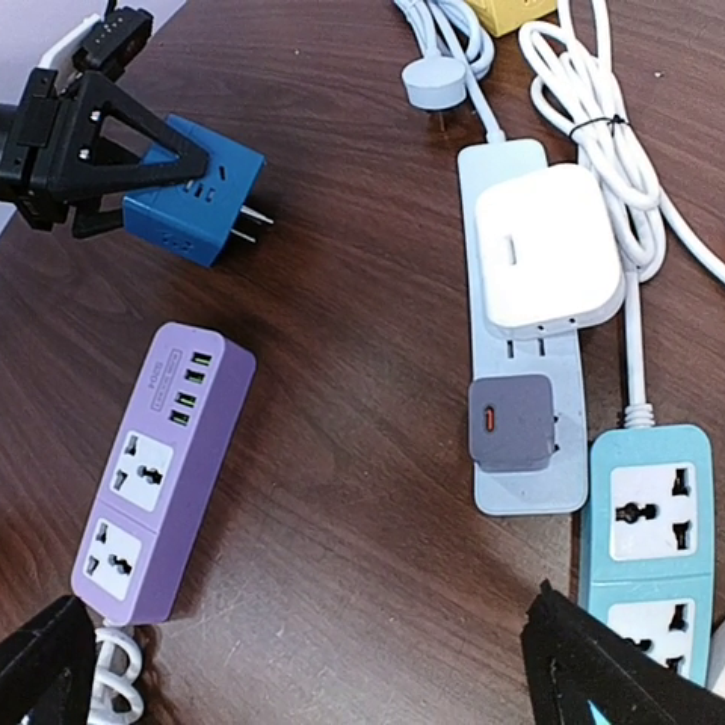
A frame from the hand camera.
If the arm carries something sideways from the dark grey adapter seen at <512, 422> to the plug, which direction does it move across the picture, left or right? Left
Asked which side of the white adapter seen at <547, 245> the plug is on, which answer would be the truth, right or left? Left
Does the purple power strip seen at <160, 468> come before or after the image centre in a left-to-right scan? Before
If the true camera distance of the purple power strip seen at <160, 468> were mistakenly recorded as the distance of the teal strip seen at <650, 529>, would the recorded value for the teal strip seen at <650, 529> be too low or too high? Too high
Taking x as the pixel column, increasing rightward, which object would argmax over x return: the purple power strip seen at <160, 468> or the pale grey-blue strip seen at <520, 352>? The pale grey-blue strip
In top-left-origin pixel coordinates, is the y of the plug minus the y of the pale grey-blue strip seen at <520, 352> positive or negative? Negative
